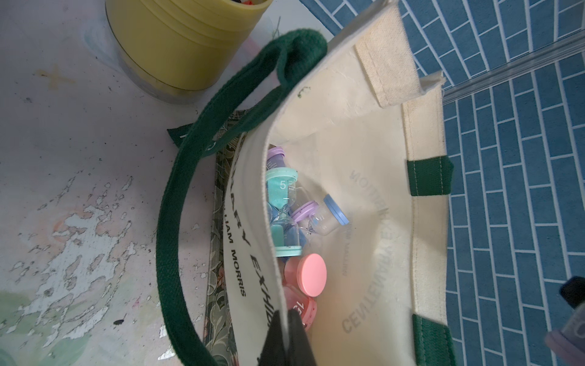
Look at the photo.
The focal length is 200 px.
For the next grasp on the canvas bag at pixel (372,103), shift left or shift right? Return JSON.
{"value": "right"}

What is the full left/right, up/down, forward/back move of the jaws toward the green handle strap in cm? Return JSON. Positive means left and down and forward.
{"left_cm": -0.2, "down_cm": -9.8, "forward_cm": 4.9}

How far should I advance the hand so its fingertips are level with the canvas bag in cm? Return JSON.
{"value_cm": 13.0}

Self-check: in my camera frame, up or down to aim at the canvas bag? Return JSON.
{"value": "up"}

